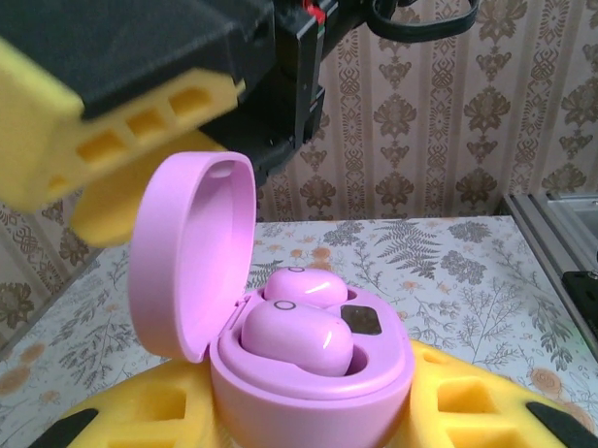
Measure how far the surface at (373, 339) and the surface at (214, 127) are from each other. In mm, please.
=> Straight line: 104 millimetres.
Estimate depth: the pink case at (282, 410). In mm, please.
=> Estimated at 56 millimetres.
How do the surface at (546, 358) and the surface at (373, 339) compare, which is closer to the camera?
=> the surface at (373, 339)
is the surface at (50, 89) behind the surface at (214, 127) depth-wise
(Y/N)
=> N.
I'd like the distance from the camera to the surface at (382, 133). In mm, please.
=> Roughly 630 millimetres.
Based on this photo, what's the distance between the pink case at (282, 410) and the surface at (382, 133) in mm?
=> Roughly 618 millimetres in a straight line.
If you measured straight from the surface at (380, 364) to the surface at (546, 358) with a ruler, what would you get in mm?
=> approx 427 millimetres
